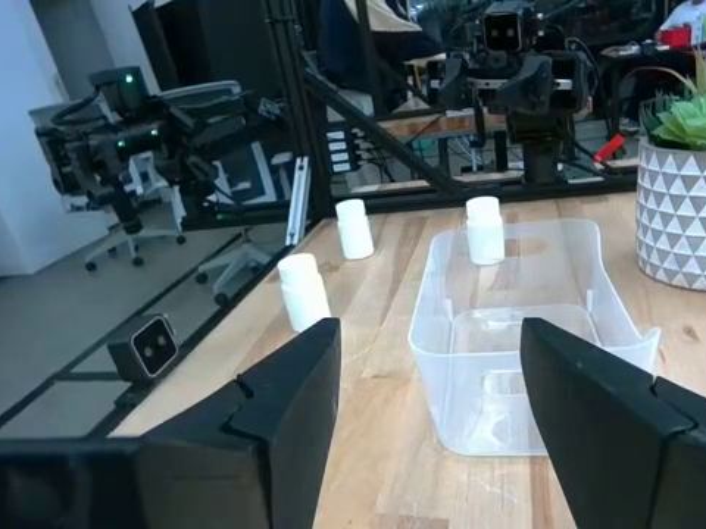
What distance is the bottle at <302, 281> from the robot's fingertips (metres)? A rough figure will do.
0.35
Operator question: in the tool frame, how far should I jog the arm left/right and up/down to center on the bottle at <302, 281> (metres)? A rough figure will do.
left: 0.10, down: 0.12
